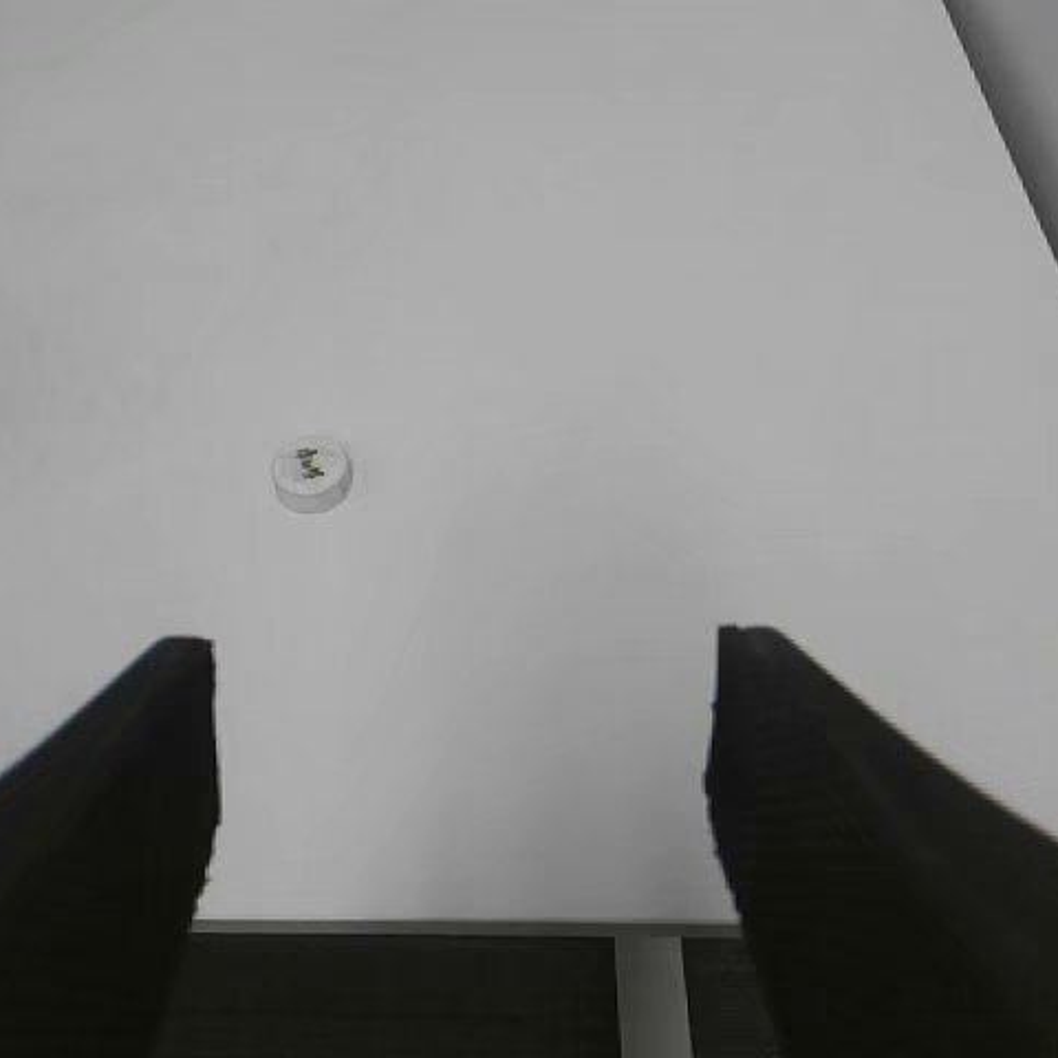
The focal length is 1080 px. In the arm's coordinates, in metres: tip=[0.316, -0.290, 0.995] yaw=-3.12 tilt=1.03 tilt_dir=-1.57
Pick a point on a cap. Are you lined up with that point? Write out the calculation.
Cap: pixel (314, 472)
Going straight down, the gripper lands at: (427, 1041)
Error right in the image: about -0.045 m
Error up in the image: about 0.192 m
Image right, in the arm's axes = (cos(yaw), sin(yaw)) = (cos(-3.12), sin(-3.12)) = (-1.000, -0.022)
Image up, in the arm's axes = (-sin(yaw), cos(yaw)) = (0.022, -1.000)
Move = error right * image right + error up * image up = -0.045 * (-1.000, -0.022) + 0.192 * (0.022, -1.000) = (0.049, -0.191) m
Goal = tip + move = (0.316, -0.290) + (0.049, -0.191) = (0.365, -0.481) m
Distance to move = sqrt(0.049^2 + (-0.191)^2) = 0.197 m
Lined up (within 0.02 m)? 0.197 >= 0.02, so no
